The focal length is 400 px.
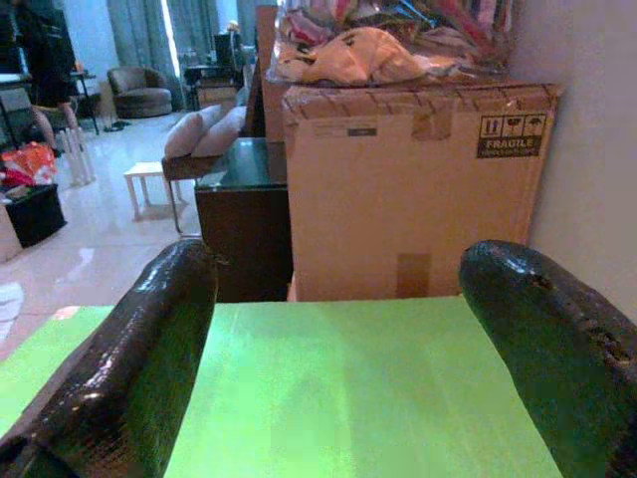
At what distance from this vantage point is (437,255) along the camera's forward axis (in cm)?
53.6

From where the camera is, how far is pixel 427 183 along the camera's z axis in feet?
1.614

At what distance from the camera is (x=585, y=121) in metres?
0.421

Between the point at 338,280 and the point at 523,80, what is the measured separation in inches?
14.38

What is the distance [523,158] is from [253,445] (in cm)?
42.6

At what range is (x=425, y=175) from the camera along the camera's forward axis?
0.487 m

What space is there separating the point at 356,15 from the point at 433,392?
44.3 centimetres

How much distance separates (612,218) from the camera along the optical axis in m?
0.390

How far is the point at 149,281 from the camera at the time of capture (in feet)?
0.250

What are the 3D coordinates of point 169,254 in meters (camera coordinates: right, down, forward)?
(-0.034, 0.004, 0.087)

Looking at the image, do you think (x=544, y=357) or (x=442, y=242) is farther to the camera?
(x=442, y=242)

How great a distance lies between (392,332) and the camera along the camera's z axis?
466 millimetres

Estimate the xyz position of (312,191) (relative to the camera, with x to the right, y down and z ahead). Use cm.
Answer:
(-1.4, -5.7, 49.8)

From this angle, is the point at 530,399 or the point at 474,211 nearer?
the point at 530,399

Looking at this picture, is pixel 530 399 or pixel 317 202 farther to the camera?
pixel 317 202

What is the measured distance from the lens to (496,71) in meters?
0.521

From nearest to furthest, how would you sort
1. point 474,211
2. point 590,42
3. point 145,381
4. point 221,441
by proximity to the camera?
1. point 145,381
2. point 221,441
3. point 590,42
4. point 474,211

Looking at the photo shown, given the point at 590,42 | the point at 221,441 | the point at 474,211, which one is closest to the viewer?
the point at 221,441

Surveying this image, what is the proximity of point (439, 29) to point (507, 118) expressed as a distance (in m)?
0.165

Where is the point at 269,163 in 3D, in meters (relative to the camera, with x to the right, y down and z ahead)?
(-0.142, -0.193, 1.045)

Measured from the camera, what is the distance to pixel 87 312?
20.11 inches

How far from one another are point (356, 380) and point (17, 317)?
148.1cm

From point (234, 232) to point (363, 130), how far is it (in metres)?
0.547
